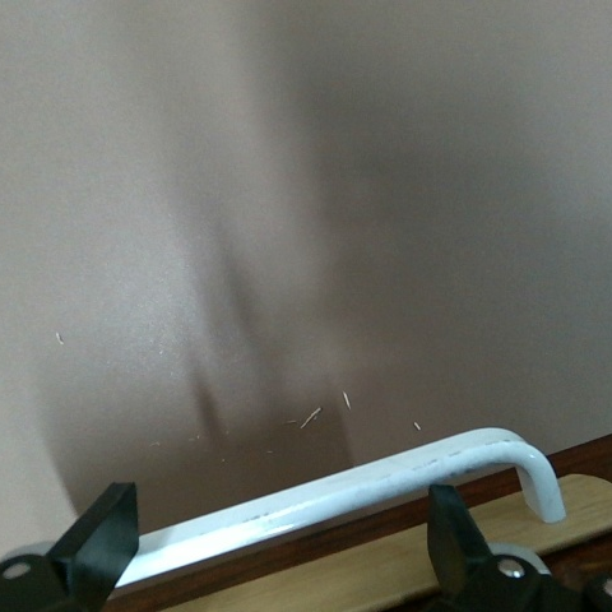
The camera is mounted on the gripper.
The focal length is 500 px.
### By how much, and which way, is the handle off to the side of the gripper, in metres? Tell me briefly.
Close to 0.034 metres left.

### What depth would a depth sensor at the camera report for the handle, in metres? Answer in a sentence.
The handle sits about 0.146 metres away.

